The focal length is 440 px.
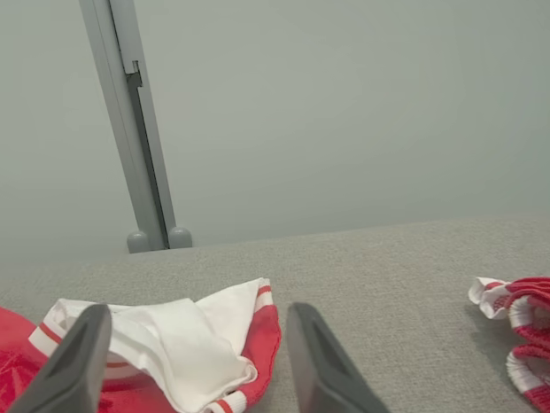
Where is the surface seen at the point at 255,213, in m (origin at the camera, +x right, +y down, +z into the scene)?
(-0.036, 0.012, 0.748)

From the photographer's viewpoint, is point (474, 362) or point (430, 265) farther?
point (430, 265)

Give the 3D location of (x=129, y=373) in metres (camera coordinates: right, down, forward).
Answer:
(-0.070, 0.081, 0.197)

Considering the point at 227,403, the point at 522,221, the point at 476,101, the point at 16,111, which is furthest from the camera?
the point at 476,101

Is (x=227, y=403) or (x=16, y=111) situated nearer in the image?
(x=227, y=403)

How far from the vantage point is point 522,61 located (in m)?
0.692

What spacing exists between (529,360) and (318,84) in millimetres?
504

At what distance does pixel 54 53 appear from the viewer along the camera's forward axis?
2.004 feet

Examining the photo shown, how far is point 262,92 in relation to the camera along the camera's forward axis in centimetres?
66.9

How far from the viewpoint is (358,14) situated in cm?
64.2

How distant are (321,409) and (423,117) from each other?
0.681m

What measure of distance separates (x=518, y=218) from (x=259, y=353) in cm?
32.9

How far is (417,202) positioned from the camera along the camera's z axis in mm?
769

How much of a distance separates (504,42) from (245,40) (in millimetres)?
344

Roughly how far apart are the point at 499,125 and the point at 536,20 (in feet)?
0.448

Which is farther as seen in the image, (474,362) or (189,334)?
(474,362)

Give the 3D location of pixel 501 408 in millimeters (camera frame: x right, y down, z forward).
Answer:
(112, 100, 227)

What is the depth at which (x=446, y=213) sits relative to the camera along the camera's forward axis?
778mm

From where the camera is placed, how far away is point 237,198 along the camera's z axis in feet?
2.406

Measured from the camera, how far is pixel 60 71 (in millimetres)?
622

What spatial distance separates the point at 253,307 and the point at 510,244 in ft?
0.840

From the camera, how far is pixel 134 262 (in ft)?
1.307

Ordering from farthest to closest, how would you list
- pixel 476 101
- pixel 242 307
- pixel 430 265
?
pixel 476 101, pixel 430 265, pixel 242 307
